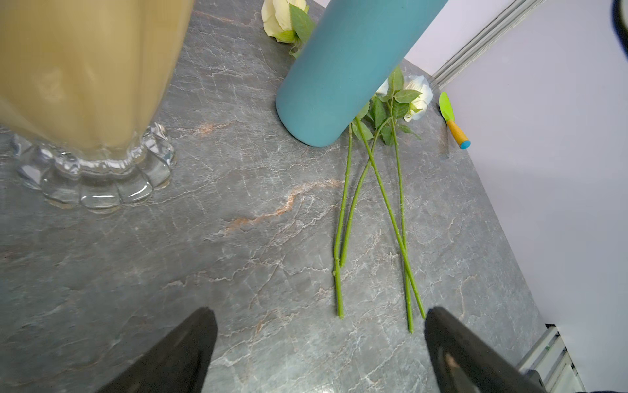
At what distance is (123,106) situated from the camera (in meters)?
0.105

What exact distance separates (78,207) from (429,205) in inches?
18.03

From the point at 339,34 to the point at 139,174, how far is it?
20.4 centimetres

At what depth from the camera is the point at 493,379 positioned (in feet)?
0.192

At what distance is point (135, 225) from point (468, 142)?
67.2 centimetres

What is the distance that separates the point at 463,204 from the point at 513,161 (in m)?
0.222

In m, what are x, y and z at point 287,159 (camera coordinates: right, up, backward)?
(-0.036, 0.040, -0.275)

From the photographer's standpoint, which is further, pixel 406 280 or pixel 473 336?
pixel 406 280

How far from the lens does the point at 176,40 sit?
0.336 ft

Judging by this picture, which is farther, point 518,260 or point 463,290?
point 518,260

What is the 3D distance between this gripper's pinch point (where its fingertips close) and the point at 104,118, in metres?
0.132

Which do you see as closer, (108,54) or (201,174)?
(108,54)

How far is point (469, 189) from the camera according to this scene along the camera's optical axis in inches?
21.34

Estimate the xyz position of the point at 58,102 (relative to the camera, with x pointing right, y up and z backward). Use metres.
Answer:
(-0.102, 0.034, -0.087)

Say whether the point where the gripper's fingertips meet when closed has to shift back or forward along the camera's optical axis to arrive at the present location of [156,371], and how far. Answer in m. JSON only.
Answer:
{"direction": "back", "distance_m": 0.026}

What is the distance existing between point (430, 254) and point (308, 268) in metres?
0.230

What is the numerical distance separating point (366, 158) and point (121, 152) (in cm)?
30.6

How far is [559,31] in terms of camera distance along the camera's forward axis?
530 millimetres

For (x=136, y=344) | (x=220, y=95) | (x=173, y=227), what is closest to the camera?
(x=136, y=344)

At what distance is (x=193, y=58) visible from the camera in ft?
0.837

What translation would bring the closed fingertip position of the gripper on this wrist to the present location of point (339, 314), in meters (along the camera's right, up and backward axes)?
(0.024, -0.067, -0.133)

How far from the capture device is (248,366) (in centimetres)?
17.6

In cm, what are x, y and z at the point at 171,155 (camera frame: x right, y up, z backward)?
(-13.1, 3.3, -19.9)

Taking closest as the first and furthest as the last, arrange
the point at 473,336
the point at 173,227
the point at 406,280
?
the point at 473,336, the point at 173,227, the point at 406,280

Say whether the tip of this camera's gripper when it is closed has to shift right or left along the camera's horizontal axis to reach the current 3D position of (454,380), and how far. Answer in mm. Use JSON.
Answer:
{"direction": "right", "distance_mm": 49}

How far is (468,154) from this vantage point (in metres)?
0.633

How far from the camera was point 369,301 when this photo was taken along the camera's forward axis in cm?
26.1
